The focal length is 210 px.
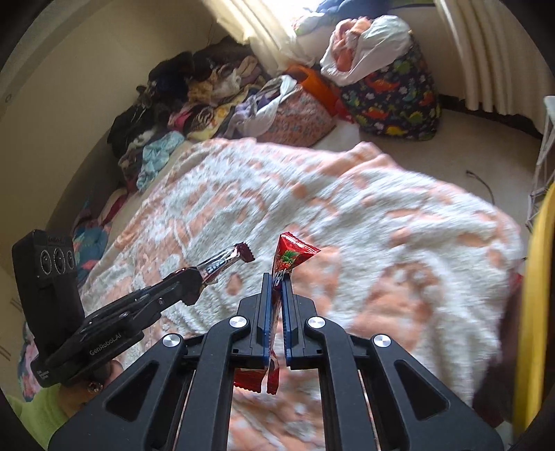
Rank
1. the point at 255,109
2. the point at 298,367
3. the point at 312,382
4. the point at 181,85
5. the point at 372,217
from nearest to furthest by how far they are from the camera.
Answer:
the point at 298,367
the point at 312,382
the point at 372,217
the point at 255,109
the point at 181,85

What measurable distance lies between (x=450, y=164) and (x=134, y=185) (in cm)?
180.7

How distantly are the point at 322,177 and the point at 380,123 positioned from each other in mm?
899

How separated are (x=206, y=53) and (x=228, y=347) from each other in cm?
187.8

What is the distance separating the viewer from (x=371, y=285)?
142mm

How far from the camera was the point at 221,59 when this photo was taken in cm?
119.6

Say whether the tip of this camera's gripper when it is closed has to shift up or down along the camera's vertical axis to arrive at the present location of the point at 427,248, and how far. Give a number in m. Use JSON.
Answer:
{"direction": "up", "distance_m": 0.021}

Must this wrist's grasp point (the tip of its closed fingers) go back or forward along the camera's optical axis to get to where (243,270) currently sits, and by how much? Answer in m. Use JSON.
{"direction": "forward", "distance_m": 0.088}

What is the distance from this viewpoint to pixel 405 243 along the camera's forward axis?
0.472ft

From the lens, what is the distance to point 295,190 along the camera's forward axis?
236 mm

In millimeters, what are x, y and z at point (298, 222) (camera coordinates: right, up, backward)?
(23, 5, -222)

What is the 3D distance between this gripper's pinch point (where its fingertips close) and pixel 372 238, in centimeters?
9.1

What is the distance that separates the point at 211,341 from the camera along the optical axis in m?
0.07

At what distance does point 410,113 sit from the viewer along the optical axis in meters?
0.70

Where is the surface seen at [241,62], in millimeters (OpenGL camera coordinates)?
(-271, 1274, -1263)

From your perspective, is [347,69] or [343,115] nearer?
[347,69]

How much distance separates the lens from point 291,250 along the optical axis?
5.01 inches

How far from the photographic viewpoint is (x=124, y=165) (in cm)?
122.9

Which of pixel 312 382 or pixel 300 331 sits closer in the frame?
pixel 300 331

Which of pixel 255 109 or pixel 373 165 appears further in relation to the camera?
pixel 255 109

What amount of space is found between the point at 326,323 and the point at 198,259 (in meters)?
0.23

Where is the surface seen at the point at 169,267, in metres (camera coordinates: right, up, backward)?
(-0.165, -0.061, -0.294)

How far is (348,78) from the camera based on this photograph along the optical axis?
68.9 centimetres

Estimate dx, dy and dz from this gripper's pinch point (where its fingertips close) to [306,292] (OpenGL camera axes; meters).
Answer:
(0.024, -0.017, -0.039)

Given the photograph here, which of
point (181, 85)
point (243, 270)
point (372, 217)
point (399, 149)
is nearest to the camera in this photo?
point (372, 217)

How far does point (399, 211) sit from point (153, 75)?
187.3 cm

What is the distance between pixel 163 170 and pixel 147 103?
787 millimetres
